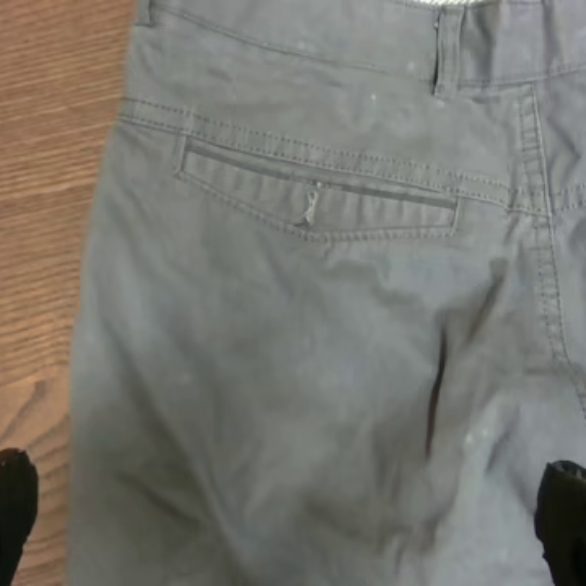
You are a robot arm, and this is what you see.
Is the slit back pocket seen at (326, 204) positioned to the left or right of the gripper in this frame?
For the slit back pocket seen at (326, 204), it's right.
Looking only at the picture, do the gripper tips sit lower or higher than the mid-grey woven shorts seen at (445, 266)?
In the picture, the gripper tips appear lower than the mid-grey woven shorts seen at (445, 266).
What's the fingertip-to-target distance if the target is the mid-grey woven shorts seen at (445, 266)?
Distance is 0.182 metres.
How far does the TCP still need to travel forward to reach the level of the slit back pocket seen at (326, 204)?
0.181 metres in the pointing direction.
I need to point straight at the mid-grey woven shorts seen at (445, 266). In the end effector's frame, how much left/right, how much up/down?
To line the gripper up with the mid-grey woven shorts seen at (445, 266) in its own frame, it should move 0.075 metres right and 0.028 metres down.
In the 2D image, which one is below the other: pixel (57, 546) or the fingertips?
In the 2D image, pixel (57, 546) is below the fingertips.
